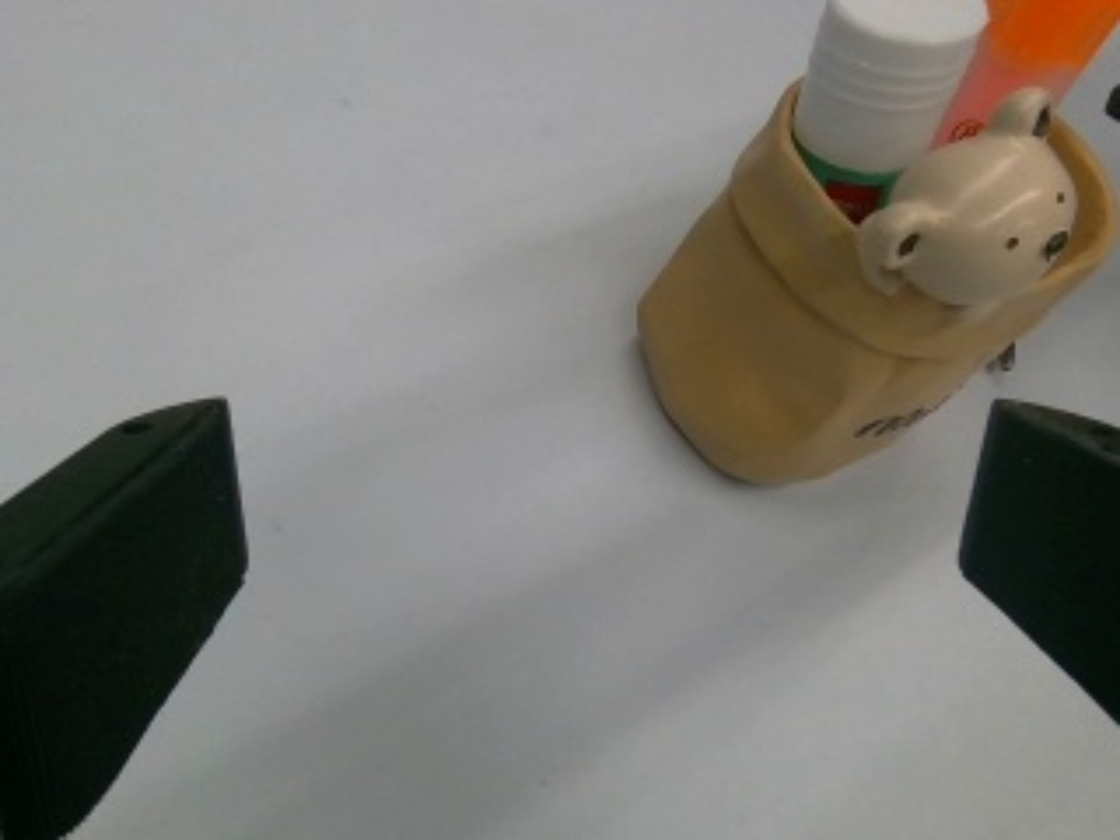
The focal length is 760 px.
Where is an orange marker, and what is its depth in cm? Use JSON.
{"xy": [1044, 36], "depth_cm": 15.0}
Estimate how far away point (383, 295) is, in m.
0.20
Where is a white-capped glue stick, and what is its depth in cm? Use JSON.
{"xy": [894, 43], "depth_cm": 12.2}
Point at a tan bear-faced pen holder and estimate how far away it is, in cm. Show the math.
Pixel: (803, 362)
Edges: (752, 145), (965, 377)
Span in pixels = √((965 - 752)² + (377 - 145)²) = 315 px
Physical span ≈ 6.8 cm
Depth = focal length · physical span / span in pixels = 760 · 6.8 / 315 = 16.4 cm
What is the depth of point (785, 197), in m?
0.14
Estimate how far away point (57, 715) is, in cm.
6.1
